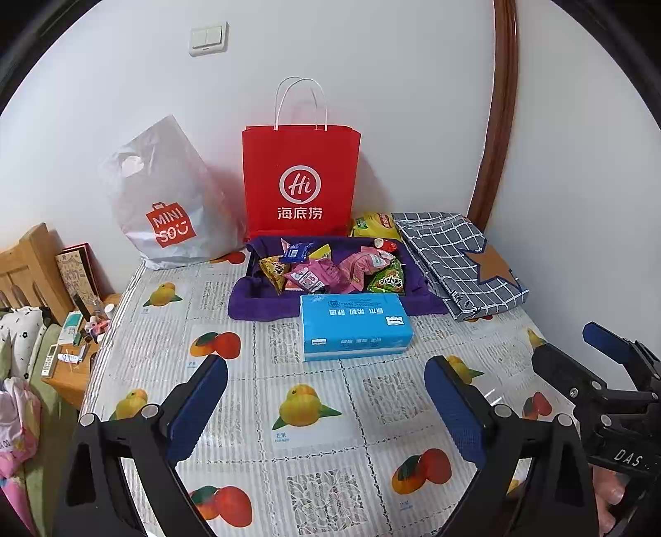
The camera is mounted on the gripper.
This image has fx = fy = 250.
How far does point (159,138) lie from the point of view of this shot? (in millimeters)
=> 294 mm
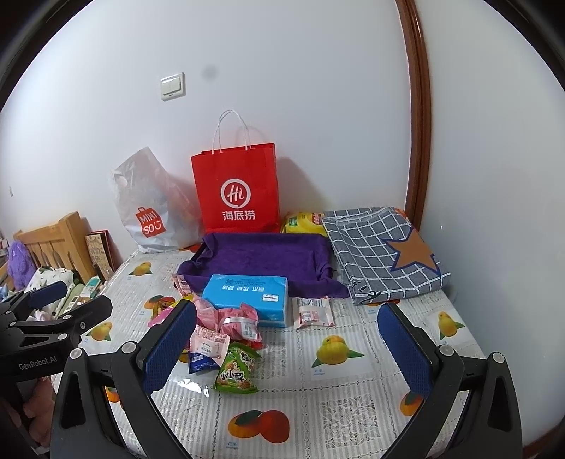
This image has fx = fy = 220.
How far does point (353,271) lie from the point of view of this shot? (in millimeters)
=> 435 mm
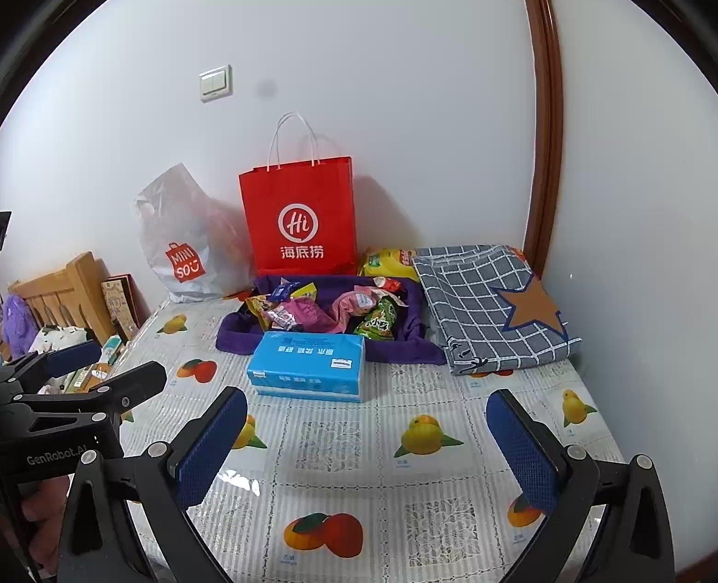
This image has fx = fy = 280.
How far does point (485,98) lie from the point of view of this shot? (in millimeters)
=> 506 mm
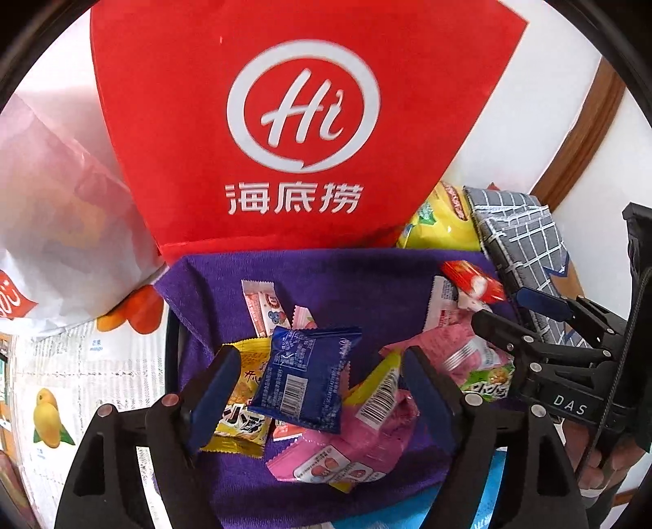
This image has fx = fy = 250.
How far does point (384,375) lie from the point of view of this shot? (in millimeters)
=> 134 mm
